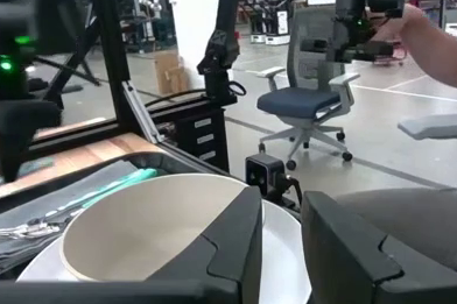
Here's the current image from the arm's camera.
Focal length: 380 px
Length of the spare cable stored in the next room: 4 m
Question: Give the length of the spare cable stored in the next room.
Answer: The spare cable is 4 m long.

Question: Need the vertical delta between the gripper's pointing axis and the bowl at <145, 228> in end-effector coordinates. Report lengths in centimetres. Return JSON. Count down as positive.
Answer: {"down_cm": 16.8}

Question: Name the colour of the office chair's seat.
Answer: Dark blue

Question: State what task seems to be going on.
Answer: Handling dishes with a gripper

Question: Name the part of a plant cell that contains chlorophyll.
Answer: The chloroplast

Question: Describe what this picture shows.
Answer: A gripper's dark jaws are close to a cream bowl on a white plate, with a bin of utensils beside it and an office chair on the workshop floor behind.

